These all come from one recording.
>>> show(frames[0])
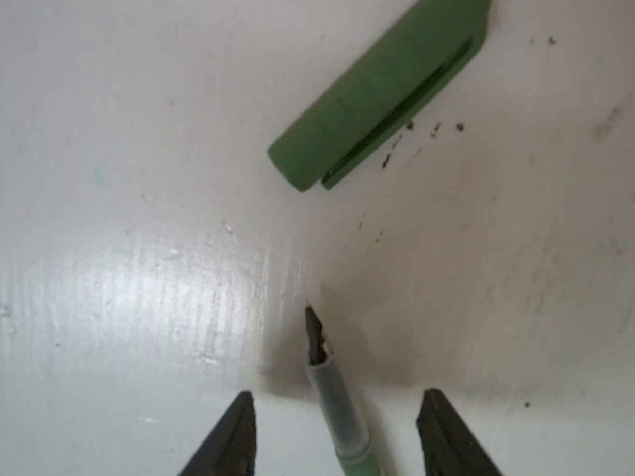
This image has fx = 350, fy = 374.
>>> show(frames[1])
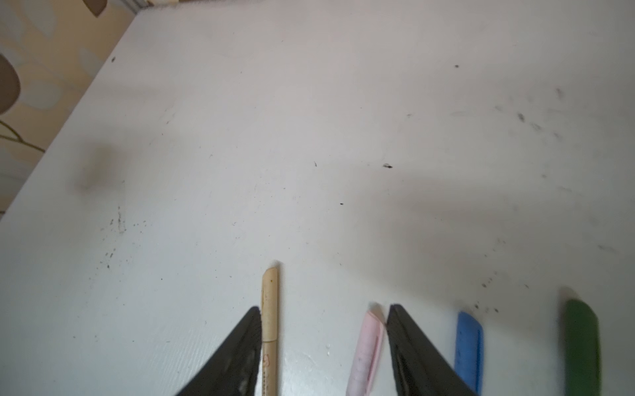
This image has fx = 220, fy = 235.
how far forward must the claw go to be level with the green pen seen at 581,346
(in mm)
21
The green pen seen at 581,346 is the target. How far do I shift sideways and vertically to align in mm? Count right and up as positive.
[162, -57]
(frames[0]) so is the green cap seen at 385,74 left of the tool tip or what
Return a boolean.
False
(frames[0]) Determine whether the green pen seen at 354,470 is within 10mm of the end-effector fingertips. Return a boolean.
False
